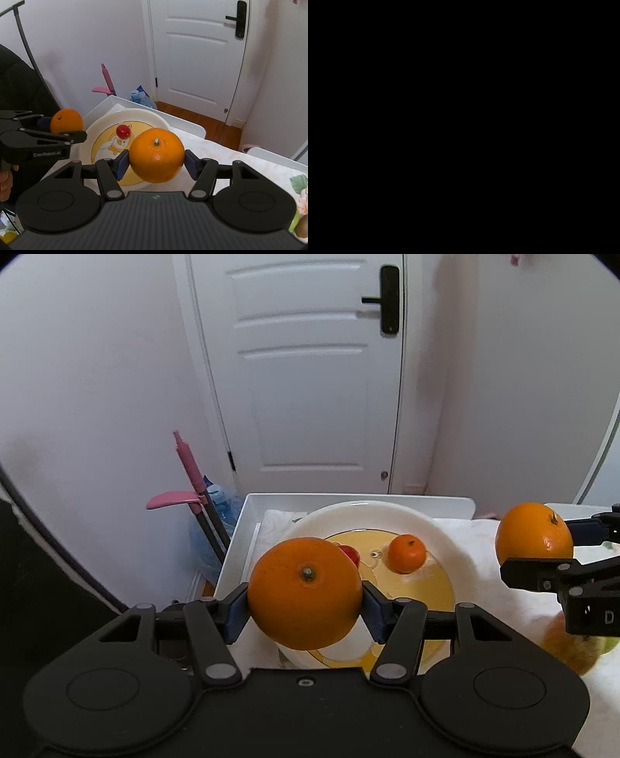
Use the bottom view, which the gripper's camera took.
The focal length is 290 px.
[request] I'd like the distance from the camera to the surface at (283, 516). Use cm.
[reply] 32.9
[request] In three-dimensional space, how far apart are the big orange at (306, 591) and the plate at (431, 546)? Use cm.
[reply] 21.0
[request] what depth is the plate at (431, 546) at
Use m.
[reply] 0.281
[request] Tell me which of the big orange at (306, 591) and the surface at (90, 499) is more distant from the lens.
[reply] surface at (90, 499)
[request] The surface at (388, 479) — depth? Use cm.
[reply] 135.0
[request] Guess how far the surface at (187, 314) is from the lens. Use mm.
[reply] 811
